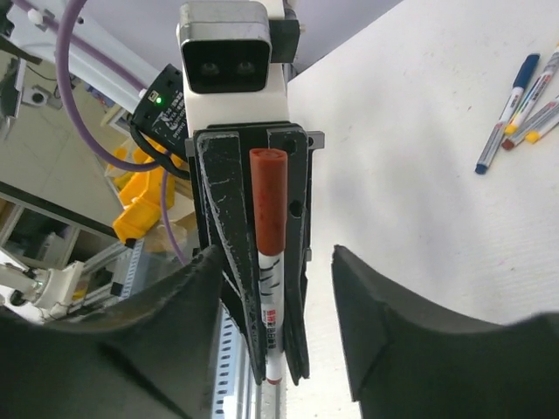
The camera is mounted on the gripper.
- measured depth of the pen cap near (530, 63) (centimetres): 35.0
- the pen cap near (530, 63) sideways distance from gripper (centimetres; count right as positive): 26.1
